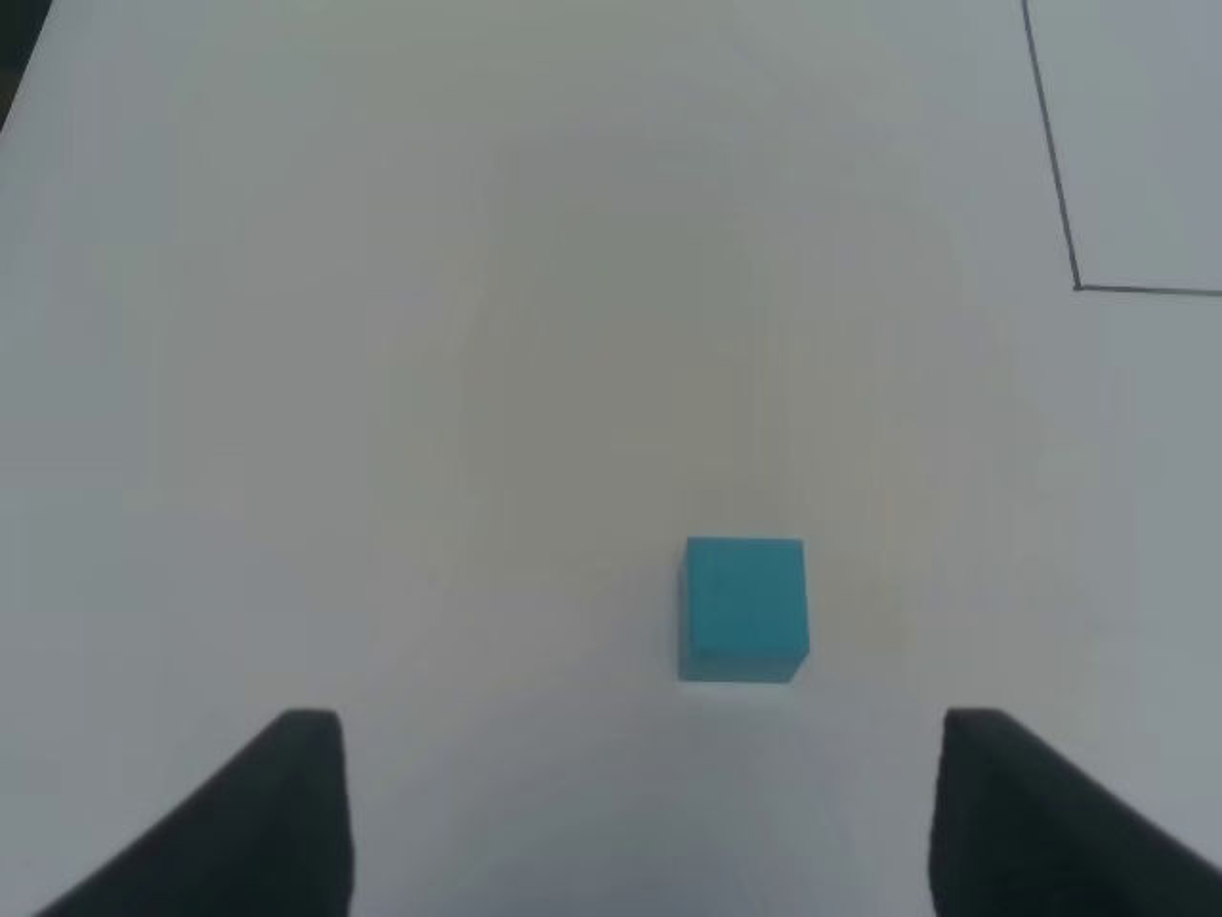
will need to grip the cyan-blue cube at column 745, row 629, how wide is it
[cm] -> 4.0
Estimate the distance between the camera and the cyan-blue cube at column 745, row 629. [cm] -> 37.0
